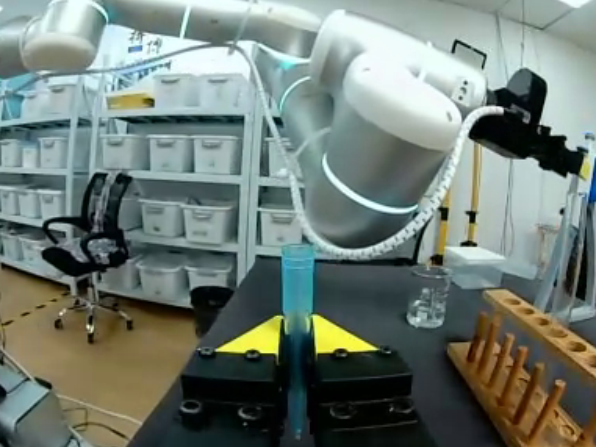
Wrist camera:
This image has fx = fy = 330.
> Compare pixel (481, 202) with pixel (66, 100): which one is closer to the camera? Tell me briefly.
Pixel (66, 100), I think.
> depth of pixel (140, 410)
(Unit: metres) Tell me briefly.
Around 1.10 m.
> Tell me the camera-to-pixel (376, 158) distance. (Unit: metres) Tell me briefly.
The camera is 0.25 m from pixel (376, 158).
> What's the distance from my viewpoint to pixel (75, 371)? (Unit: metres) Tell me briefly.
Roughly 1.23 m from the viewpoint.
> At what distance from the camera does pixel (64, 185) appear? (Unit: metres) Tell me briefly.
2.41 m.
